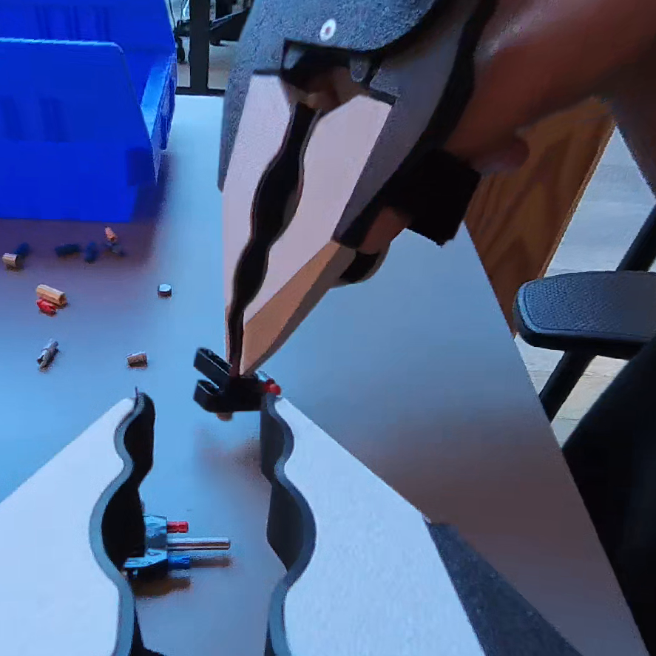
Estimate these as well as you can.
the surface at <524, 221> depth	34.6 in
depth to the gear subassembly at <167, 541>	7.8 in
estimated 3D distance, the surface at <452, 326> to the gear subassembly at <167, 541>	8.3 in
